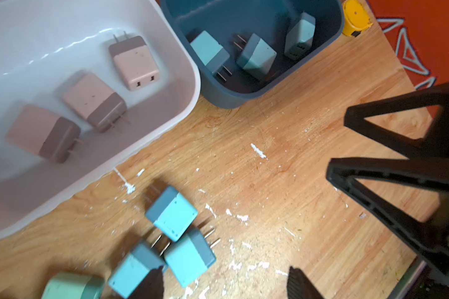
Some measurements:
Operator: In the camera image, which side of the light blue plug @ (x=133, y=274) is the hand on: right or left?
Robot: Right
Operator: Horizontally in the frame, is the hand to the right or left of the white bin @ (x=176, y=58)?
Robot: Right
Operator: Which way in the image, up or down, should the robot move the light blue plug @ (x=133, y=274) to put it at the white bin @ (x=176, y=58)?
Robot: Up
